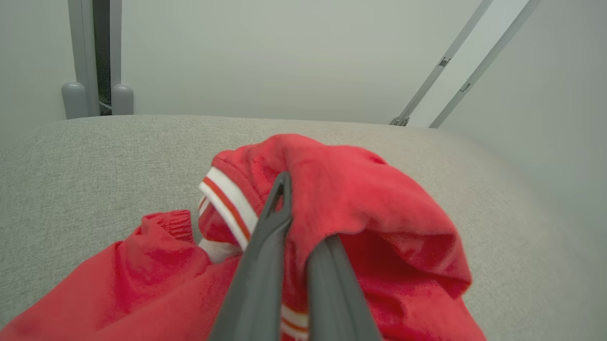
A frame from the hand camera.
Would you say point [30, 262] or point [530, 40] is farther from the camera? Point [530, 40].
Camera distance of point [538, 287]? Approximately 0.316m.
Distance of point [157, 133] from the lens? Approximately 0.276m.
Straight-line distance, point [530, 40] to point [249, 97]? Approximately 0.882m.
Find the depth of point [249, 97]. Approximately 0.667m.
Is point [31, 99] less than 0.19m from the camera? No.
Where along the depth axis is point [164, 210], counting from the camera? Approximately 0.201m.
